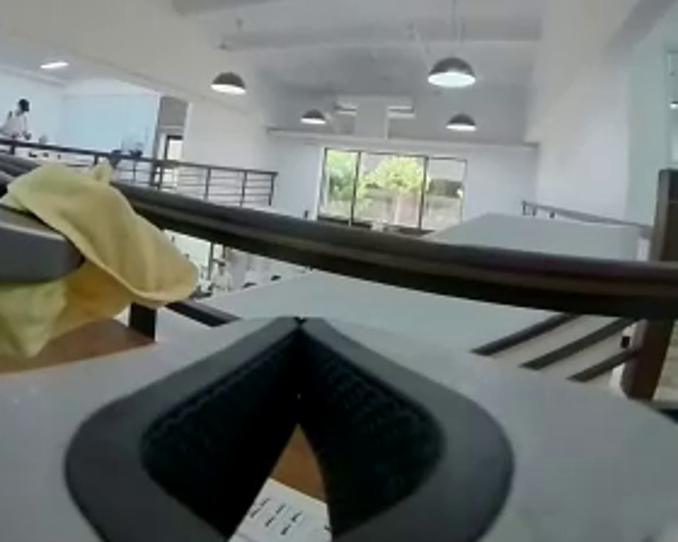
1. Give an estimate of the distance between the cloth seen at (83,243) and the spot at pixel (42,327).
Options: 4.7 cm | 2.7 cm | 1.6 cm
4.7 cm
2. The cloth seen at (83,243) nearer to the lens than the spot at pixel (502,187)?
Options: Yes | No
Yes
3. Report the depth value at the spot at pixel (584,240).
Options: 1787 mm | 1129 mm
1787 mm
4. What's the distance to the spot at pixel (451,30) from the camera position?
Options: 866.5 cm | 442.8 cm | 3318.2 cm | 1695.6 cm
442.8 cm
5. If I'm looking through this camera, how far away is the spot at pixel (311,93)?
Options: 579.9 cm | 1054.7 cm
579.9 cm
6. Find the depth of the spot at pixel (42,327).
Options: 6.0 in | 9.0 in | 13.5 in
6.0 in
